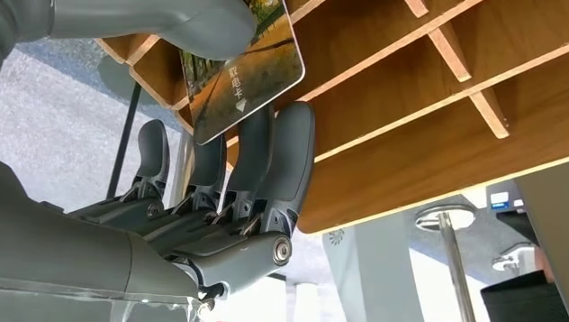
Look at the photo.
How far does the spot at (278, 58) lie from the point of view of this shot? 12.2 centimeters
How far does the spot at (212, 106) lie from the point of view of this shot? 13.9 centimeters
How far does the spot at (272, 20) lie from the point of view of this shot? 12.2 centimeters
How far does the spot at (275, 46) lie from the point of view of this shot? 12.3 centimeters
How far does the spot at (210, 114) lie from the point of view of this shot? 14.0 centimeters
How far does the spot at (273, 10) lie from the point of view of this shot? 12.2 centimeters
